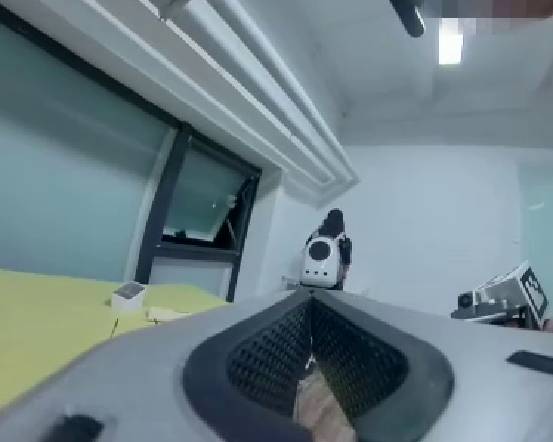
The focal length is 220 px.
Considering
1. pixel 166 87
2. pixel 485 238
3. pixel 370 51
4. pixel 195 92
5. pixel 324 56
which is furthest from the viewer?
pixel 324 56

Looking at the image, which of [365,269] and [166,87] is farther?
[365,269]

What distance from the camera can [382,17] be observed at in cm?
146.0

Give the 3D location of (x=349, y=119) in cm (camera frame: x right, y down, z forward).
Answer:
(101.9, -143.0, 280.2)

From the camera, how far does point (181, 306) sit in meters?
1.01

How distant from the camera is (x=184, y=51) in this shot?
38.96 inches

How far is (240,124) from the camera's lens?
5.118 feet

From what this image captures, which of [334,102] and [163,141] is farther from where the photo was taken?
[334,102]

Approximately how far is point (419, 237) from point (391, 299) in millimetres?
738

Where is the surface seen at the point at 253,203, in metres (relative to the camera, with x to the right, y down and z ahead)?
(-0.229, -0.173, 2.216)

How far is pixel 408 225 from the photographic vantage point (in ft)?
7.24

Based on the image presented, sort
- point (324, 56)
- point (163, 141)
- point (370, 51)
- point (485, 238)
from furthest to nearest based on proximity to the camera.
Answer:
point (324, 56) → point (370, 51) → point (485, 238) → point (163, 141)

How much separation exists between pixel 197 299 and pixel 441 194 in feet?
8.09

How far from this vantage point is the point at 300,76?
79.60 inches

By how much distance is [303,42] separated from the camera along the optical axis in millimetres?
1936

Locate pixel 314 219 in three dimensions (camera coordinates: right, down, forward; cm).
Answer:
(47.4, -1.3, 280.9)

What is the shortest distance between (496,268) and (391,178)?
1528 mm

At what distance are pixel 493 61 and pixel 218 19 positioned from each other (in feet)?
9.56

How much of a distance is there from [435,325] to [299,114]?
1.74m

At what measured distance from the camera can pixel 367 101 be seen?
105.97 inches

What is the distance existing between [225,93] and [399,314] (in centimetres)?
159.0

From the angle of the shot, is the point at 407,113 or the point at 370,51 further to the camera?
the point at 407,113

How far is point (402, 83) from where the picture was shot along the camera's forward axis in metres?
2.24
